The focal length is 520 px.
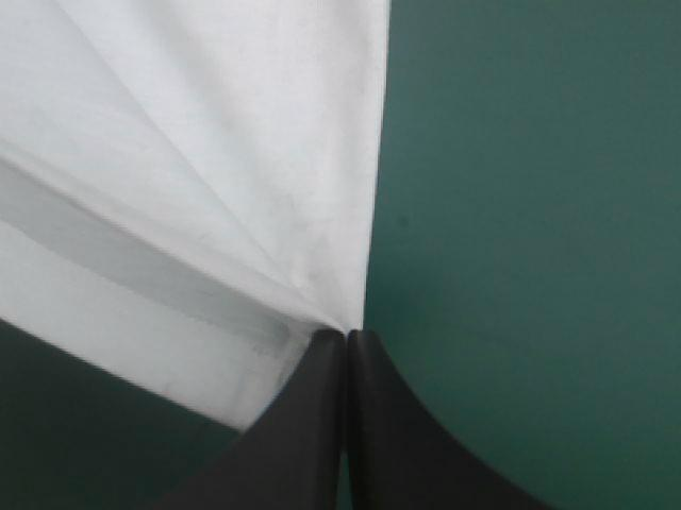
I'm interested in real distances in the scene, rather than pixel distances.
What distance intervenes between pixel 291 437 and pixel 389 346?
13.8 centimetres

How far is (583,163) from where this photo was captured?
0.21 meters

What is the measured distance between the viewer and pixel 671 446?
0.700 ft

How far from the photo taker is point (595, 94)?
21.1 cm

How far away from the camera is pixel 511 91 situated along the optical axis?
210mm

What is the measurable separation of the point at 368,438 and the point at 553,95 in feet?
0.58

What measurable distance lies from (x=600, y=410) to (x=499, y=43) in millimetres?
152

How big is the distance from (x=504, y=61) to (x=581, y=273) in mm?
90

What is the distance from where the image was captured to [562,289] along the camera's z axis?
8.32 inches

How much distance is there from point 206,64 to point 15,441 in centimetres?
16.2

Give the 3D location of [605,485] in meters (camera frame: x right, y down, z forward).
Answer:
(0.107, 0.102, 0.213)

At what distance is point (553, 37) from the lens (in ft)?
0.69

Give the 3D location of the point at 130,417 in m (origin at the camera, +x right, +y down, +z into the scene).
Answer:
(-0.081, 0.072, 0.205)

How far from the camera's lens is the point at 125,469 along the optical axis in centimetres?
20.6

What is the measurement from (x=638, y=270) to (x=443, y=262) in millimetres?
78

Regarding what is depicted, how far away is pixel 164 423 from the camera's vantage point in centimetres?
20.6

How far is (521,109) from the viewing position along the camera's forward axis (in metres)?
0.21

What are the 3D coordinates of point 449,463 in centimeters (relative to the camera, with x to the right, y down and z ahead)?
(1.5, 3.1, 7.0)
